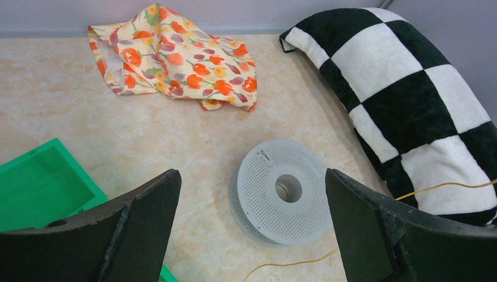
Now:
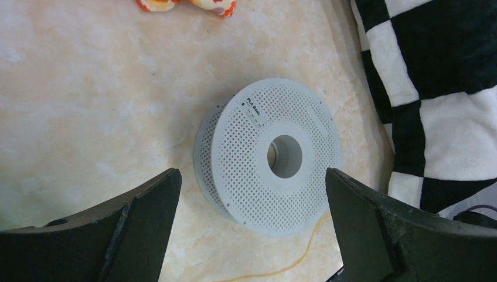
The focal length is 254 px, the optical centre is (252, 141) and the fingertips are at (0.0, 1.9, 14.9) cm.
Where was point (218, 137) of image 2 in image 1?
[241, 171]
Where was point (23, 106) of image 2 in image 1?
[140, 156]
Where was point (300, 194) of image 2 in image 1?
[302, 215]
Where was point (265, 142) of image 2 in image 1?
[273, 176]
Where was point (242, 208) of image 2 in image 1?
[257, 217]
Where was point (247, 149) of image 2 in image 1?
[260, 180]
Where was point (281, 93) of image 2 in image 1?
[283, 148]
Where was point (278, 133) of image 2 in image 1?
[282, 172]
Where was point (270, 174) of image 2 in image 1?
[278, 198]
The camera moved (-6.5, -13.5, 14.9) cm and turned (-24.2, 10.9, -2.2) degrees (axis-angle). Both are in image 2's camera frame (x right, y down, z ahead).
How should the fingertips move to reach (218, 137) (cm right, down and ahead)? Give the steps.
Same point in image 1: (241, 171)
Lens distortion: small
With the camera's turn undone = (241, 171) rotated by (24.2, -10.9, 2.2) degrees = (190, 59)
Parallax in y = 59 - 137 = -78 px
Pixels from centre = 59 - 141 = -82 px
Depth = (focal length · move down - pixels from centre · move ahead) / parallax = (254 · (-13.5) - (-82) · 14.9) / (-78) = (-3429 - (-1221.8)) / (-78) = -2207.2 / (-78) = 28.3 cm
Right of the camera = (x - centre x) · depth / focal length = (218 - 252) · 28.3 / 254 = -3.8 cm
Down from the camera = (y - centre y) · depth / focal length = (137 - 141) · 28.3 / 254 = -0.4 cm
Offset = (right, down, depth) - fingertips = (-3.8, -0.4, 28.3) - (0.0, 1.9, 14.9) = (-3.8, -2.3, 13.4) cm
Would the fingertips close on that exact spot? no
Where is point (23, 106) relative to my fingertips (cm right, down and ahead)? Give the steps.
Same point in image 1: (140, 156)
Lens distortion: small
With the camera's turn undone = (140, 156) rotated by (24.2, -10.9, 2.2) degrees = (65, 33)
Parallax in y = 33 - 106 = -73 px
Pixels from centre = 33 - 141 = -108 px
Depth = (focal length · move down - pixels from centre · move ahead) / parallax = (254 · (-13.5) - (-108) · 14.9) / (-73) = (-3429 - (-1609.2)) / (-73) = -1819.8 / (-73) = 24.9 cm
Right of the camera ≈ -22.8 cm
Down from the camera ≈ -3.4 cm
Offset = (right, down, depth) - fingertips = (-22.8, -3.4, 24.9) - (0.0, 1.9, 14.9) = (-22.8, -5.3, 10.0) cm
Would the fingertips close on that exact spot? no
